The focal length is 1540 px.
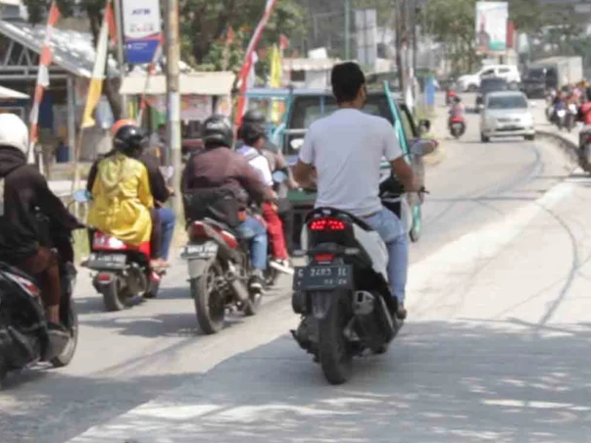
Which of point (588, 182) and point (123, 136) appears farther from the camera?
point (588, 182)

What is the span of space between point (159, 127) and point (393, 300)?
3213cm

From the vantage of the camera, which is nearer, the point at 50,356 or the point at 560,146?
the point at 50,356

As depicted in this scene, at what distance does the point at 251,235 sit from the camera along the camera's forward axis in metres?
12.6

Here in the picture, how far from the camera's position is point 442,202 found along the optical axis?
27195 millimetres

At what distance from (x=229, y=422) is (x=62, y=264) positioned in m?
2.79

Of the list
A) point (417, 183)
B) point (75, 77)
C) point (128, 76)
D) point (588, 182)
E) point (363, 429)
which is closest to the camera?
point (363, 429)

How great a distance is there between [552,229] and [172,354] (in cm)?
981

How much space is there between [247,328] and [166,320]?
0.86m

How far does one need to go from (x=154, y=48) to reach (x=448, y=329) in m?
12.8

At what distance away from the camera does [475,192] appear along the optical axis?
97.6ft

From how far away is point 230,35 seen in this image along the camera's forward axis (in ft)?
147

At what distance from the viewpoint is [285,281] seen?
50.7ft

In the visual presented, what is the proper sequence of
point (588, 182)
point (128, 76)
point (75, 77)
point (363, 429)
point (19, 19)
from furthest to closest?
point (19, 19), point (75, 77), point (128, 76), point (588, 182), point (363, 429)

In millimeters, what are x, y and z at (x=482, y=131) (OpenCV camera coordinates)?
(6842, -3277, 56309)

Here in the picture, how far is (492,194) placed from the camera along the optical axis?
28.7m

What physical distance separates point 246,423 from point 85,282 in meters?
8.38

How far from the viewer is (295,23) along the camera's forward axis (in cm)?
4867

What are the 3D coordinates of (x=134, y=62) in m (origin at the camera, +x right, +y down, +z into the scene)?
(-2.44, -2.42, 23.41)

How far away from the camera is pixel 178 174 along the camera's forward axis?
2213 cm

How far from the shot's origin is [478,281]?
571 inches

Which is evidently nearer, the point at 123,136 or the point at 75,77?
the point at 123,136

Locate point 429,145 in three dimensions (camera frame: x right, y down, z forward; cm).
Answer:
(97, -55, 1109)
